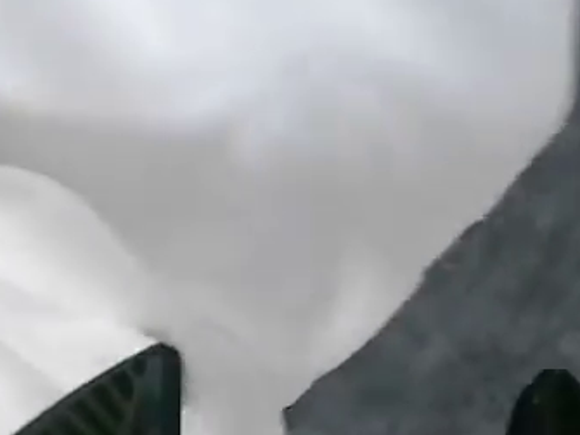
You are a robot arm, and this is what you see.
Seen from the camera, the spot at pixel (489,330) lies at a depth of 175 mm.
In camera coordinates, the spot at pixel (485,266) has a depth of 169 mm.
The spot at pixel (544,272) appears at a camera distance of 171 mm.
The spot at pixel (489,330) lies at a distance from the spot at pixel (409,409) of about 26 mm.
Out of the spot at pixel (359,373) and the spot at pixel (134,25), the one further from the camera is the spot at pixel (359,373).
